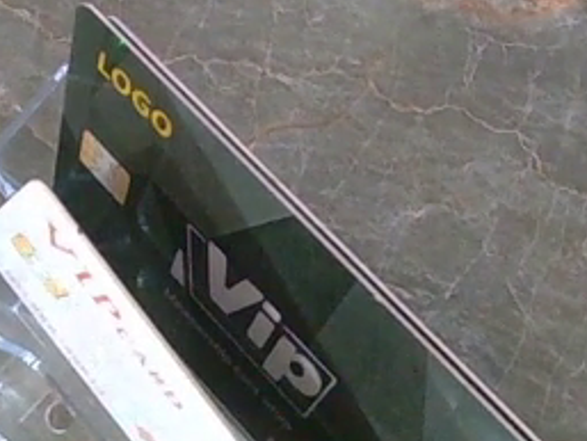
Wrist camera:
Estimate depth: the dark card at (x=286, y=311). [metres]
0.120 m
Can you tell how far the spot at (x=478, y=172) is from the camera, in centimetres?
21.4 cm
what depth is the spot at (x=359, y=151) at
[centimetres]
22.0 cm
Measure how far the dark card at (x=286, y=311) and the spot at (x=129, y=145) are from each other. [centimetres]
3.3 cm
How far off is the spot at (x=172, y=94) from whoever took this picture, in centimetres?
11.2 cm
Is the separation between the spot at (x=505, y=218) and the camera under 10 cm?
no
